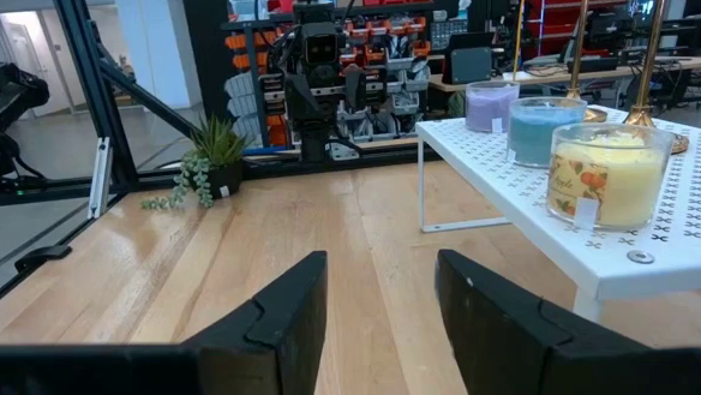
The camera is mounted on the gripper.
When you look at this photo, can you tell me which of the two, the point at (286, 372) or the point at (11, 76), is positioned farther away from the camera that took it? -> the point at (11, 76)
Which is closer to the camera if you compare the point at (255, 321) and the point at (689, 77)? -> the point at (255, 321)
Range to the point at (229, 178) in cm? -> about 63.4 centimeters
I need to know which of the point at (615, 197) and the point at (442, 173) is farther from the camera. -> the point at (442, 173)
